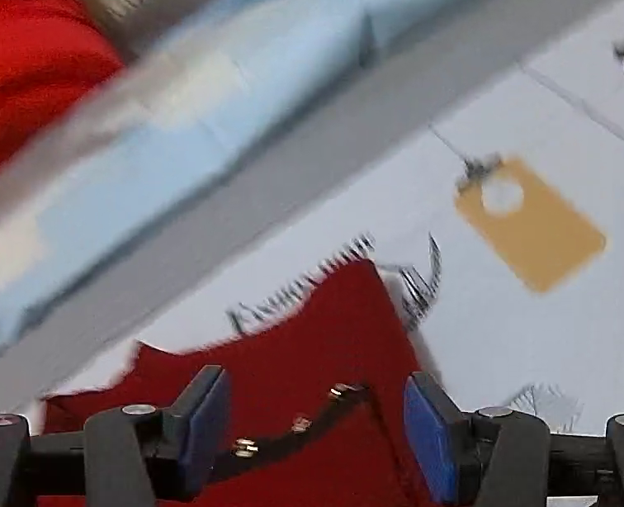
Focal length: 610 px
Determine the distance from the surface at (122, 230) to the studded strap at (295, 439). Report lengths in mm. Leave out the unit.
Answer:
352
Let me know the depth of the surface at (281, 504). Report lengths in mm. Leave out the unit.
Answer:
317
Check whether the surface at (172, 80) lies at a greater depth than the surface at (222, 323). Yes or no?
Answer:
Yes.
